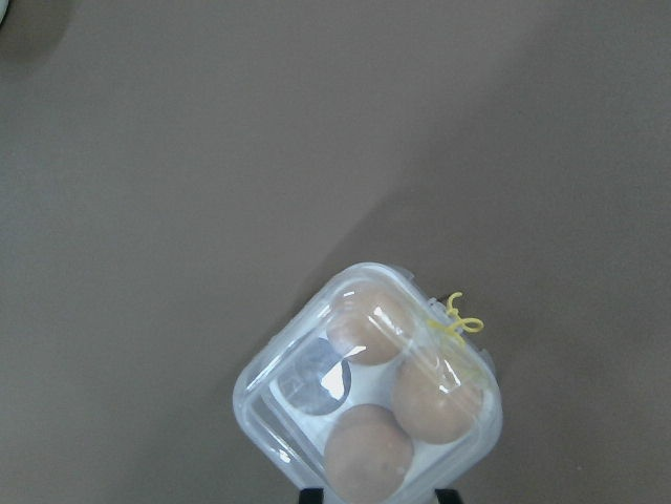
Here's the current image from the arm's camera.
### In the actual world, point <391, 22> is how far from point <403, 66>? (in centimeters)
2.6

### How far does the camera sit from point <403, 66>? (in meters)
0.268

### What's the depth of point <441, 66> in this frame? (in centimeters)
26.0

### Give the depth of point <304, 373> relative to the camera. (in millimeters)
274

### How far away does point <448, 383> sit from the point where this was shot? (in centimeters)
21.0

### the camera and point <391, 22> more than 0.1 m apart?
yes

